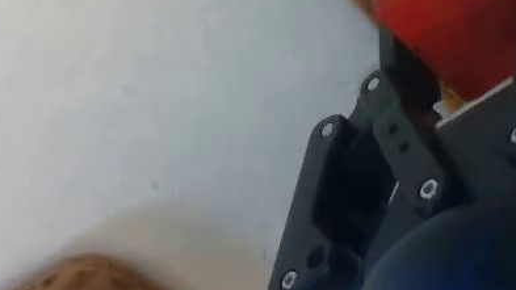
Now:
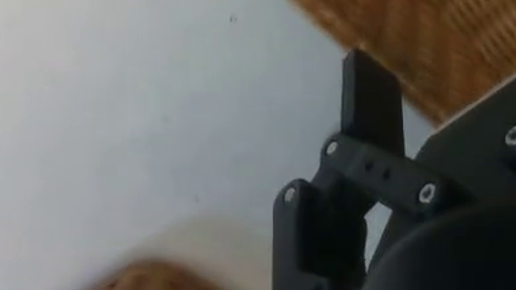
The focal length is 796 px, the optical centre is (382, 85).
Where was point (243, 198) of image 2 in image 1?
[211, 189]
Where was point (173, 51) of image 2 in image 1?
[151, 10]
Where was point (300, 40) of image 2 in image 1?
[302, 7]
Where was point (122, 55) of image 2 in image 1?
[88, 10]
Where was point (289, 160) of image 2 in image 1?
[271, 148]
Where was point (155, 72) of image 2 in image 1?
[126, 33]
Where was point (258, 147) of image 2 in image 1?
[236, 131]
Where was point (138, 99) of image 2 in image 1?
[101, 64]
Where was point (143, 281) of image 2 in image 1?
[85, 279]
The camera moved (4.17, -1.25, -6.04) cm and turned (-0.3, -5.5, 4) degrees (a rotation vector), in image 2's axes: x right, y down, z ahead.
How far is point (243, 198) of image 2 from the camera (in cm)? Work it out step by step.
Same point in image 1: (211, 189)
Lens distortion: small
Corrected for the turn = (211, 189) rotated by (0.3, 5.5, -4) degrees = (297, 192)
Disparity in x = 297 − 243 = 54 px
Pixels from centre = 297 − 382 = -85 px
Depth = (focal length × move right − pixels from centre × move ahead) ÷ disparity = (796 × 4.17 − (-85) × (-6.04)) ÷ 54 = (3319.32 − 513.4) ÷ 54 = 2805.92 ÷ 54 = 52.0 cm
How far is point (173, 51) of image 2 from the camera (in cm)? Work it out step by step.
Same point in image 1: (151, 10)
Lens distortion: small
Corrected for the turn = (151, 10) rotated by (0.3, 5.5, -4) degrees = (227, 21)
Disparity in x = 227 − 173 = 54 px
Pixels from centre = 227 − 382 = -155 px
Depth = (focal length × move right − pixels from centre × move ahead) ÷ disparity = (796 × 4.17 − (-155) × (-6.04)) ÷ 54 = (3319.32 − 936.2) ÷ 54 = 2383.12 ÷ 54 = 44.1 cm
